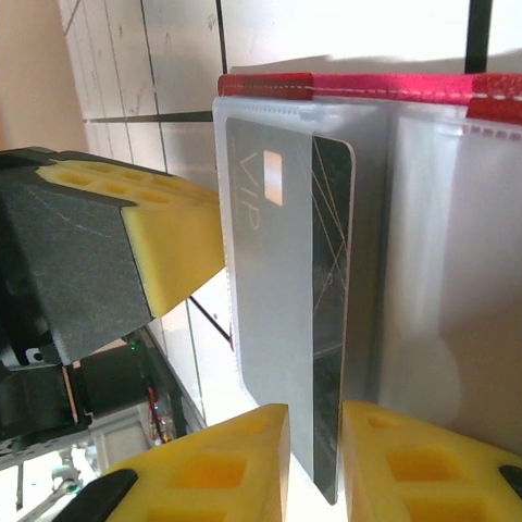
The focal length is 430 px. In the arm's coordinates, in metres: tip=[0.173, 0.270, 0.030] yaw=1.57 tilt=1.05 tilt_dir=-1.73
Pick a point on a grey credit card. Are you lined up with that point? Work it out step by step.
Grey credit card: pixel (291, 178)
Where the gripper would land if lowered vertically: (333, 416)
Gap right in the image ≈ -0.012 m
Gap up in the image ≈ 0.051 m
Image right, in the arm's axes = (cos(yaw), sin(yaw)) = (cos(1.57), sin(1.57)) = (0.001, 1.000)
Image up, in the arm's axes = (-sin(yaw), cos(yaw)) = (-1.000, 0.001)
Move = gap right * image right + gap up * image up = -0.012 * (0.001, 1.000) + 0.051 * (-1.000, 0.001) = (-0.051, -0.012) m
Target = tip + move = (0.173, 0.270) + (-0.051, -0.012) = (0.122, 0.258) m
Distance to move = sqrt((-0.051)^2 + (-0.012)^2) = 0.052 m
Lined up (within 0.02 m)? 0.052 >= 0.02, so no
